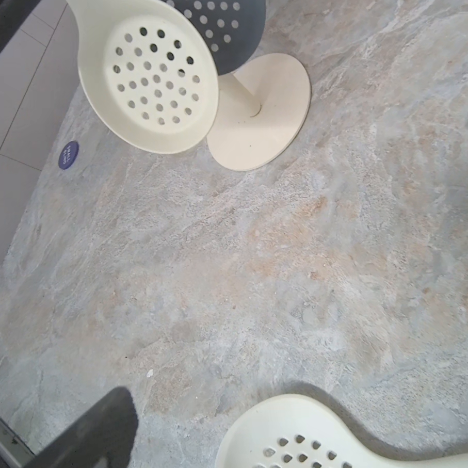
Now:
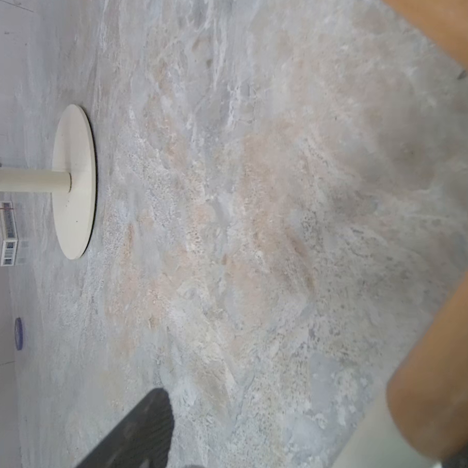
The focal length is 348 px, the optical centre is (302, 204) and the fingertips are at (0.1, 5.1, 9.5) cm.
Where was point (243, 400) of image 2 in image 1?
[394, 375]
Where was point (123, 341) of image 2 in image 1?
[262, 265]
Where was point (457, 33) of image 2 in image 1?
out of view
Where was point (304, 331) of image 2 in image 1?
out of view
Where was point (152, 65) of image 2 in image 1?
[419, 121]
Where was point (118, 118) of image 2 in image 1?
[353, 118]
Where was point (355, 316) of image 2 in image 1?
out of view
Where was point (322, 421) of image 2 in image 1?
[463, 419]
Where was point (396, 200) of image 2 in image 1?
out of view
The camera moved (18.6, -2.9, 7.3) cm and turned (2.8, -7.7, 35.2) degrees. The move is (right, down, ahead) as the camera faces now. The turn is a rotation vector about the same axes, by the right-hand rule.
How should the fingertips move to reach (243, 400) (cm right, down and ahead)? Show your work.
Match in image 1: (394, 375)
Lens distortion: small
Without the rotation = (394, 375) rotated by (-2.8, 7.7, -35.2) degrees = (542, 300)
Parallax in x = 542 - 243 = 299 px
Pixels from centre = 542 - 302 = 240 px
Depth = (focal length · move right - pixels from centre · move ahead) / parallax = (348 · 18.6 - 240 · 7.3) / 299 = (6472.8 - 1752) / 299 = 4720.8 / 299 = 15.8 cm
Right of the camera ≈ -2.7 cm
Down from the camera ≈ 8.3 cm
From the fingertips = (right, down, depth) - fingertips = (-2.7, 8.3, 15.8) - (0.1, 5.1, 9.5) = (-2.8, 3.2, 6.3) cm
Between the fingers? no
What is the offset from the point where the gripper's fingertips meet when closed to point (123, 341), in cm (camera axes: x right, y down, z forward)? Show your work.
Match in image 1: (262, 265)
Lens distortion: small
Without the rotation = (262, 265) rotated by (-2.8, 7.7, -35.2) degrees = (354, 280)
Parallax in x = 354 - 123 = 231 px
Pixels from centre = 354 - 302 = 52 px
Depth = (focal length · move right - pixels from centre · move ahead) / parallax = (348 · 18.6 - 52 · 7.3) / 231 = (6472.8 - 379.6) / 231 = 6093.2 / 231 = 26.4 cm
Right of the camera ≈ -13.6 cm
Down from the camera ≈ 9.7 cm
From the fingertips = (right, down, depth) - fingertips = (-13.6, 9.7, 26.4) - (0.1, 5.1, 9.5) = (-13.7, 4.6, 16.9) cm
Between the fingers? no
